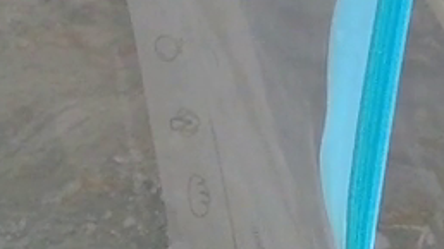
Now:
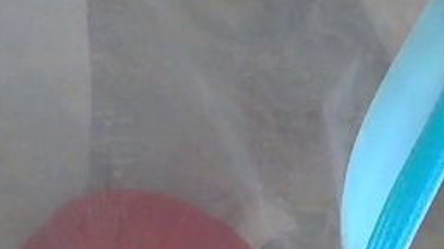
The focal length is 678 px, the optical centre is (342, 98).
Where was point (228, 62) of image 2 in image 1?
[313, 91]
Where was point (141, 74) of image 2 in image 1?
[235, 107]
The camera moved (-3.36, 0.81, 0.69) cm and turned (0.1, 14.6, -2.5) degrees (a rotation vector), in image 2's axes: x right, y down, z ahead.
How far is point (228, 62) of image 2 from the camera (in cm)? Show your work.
Match in image 1: (313, 91)
Lens distortion: small
Corrected for the turn = (313, 91) rotated by (-0.1, -14.6, 2.5) degrees = (134, 87)
Parallax in x = 134 - 228 = -94 px
Pixels from centre = 134 - 342 = -208 px
Depth = (focal length · move right - pixels from centre · move ahead) / parallax = (678 · (-3.36) - (-208) · 0.69) / (-94) = (-2278.08 - (-143.52)) / (-94) = -2134.56 / (-94) = 22.7 cm
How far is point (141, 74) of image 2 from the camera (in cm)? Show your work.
Match in image 1: (235, 107)
Lens distortion: small
Corrected for the turn = (235, 107) rotated by (-0.1, -14.6, 2.5) degrees = (46, 100)
Parallax in x = 46 - 141 = -95 px
Pixels from centre = 46 - 342 = -296 px
Depth = (focal length · move right - pixels from centre · move ahead) / parallax = (678 · (-3.36) - (-296) · 0.69) / (-95) = (-2278.08 - (-204.24)) / (-95) = -2073.84 / (-95) = 21.8 cm
